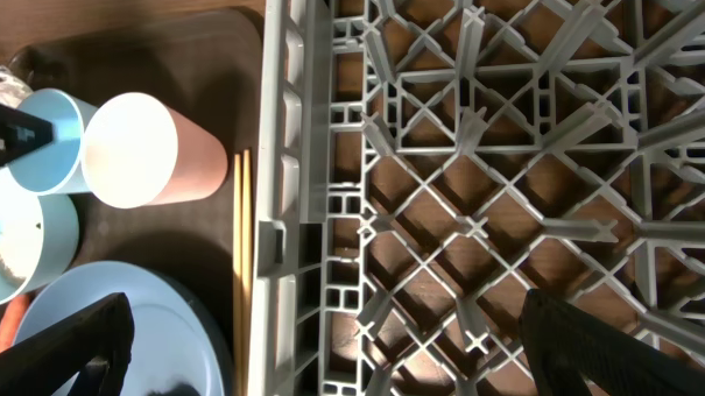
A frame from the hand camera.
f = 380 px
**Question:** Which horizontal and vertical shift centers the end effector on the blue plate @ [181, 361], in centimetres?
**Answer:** 12.4 centimetres to the left and 19.2 centimetres down.

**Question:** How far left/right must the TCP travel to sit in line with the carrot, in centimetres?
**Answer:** 30.0 centimetres to the left.

